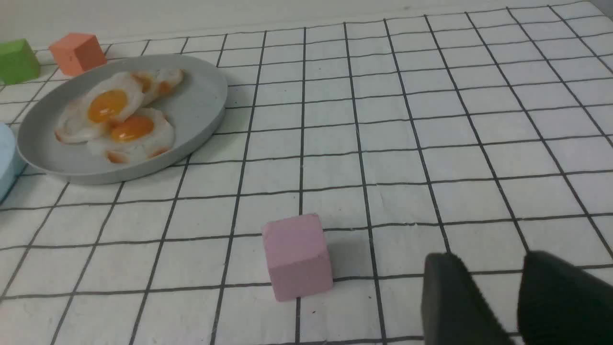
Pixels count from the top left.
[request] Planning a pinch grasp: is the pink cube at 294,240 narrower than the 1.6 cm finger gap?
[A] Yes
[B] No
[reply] B
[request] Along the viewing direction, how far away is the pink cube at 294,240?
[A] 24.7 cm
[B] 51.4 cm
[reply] A
